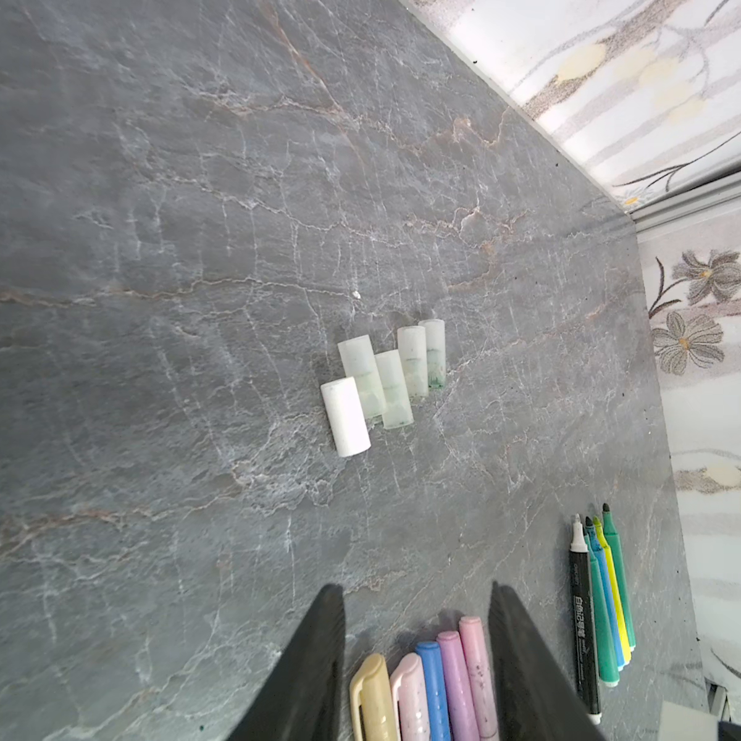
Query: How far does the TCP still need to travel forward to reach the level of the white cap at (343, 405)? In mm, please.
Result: 92 mm
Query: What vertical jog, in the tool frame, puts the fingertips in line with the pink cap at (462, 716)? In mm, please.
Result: 155 mm down
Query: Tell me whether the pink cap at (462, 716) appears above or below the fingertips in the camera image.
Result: below
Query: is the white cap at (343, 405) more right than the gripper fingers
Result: no
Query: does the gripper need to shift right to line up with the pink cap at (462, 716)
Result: yes
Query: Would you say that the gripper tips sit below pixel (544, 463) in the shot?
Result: yes
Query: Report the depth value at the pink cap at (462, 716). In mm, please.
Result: 210 mm
